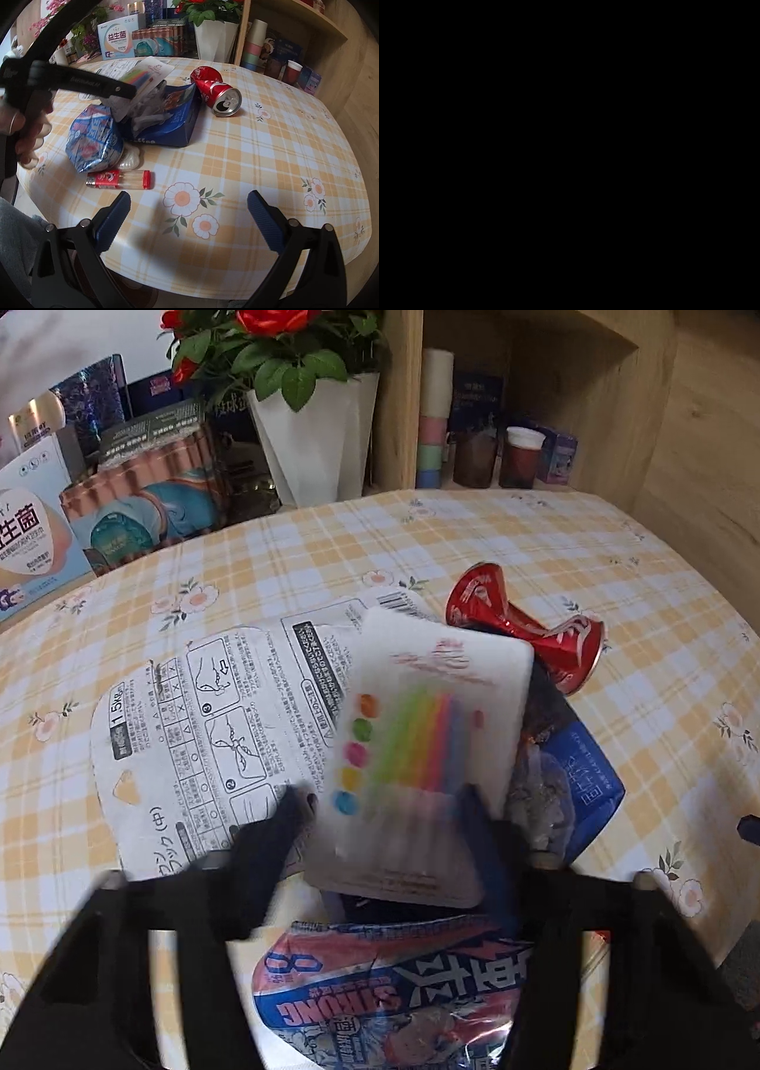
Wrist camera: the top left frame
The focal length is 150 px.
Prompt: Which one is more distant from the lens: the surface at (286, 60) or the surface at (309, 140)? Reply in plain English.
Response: Between the surface at (286, 60) and the surface at (309, 140), the greater distance from the camera belongs to the surface at (286, 60).

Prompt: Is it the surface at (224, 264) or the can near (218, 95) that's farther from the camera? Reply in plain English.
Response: Out of the surface at (224, 264) and the can near (218, 95), the one further from the camera is the can near (218, 95).

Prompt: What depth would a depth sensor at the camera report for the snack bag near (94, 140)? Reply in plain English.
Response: The camera depth at the snack bag near (94, 140) is 15.3 cm.

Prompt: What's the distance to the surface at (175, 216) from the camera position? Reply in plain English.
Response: In camera coordinates, the surface at (175, 216) has a depth of 13.9 cm.

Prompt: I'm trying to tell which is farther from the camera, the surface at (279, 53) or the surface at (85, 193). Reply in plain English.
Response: Of the pair the surface at (279, 53) and the surface at (85, 193), the one farther out is the surface at (279, 53).

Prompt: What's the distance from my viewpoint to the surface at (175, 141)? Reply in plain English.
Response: The camera's distance to the surface at (175, 141) comes out to 18.6 cm.

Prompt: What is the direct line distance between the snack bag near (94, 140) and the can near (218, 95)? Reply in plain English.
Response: The estimated distance from the can near (218, 95) to the snack bag near (94, 140) is 17.8 cm.

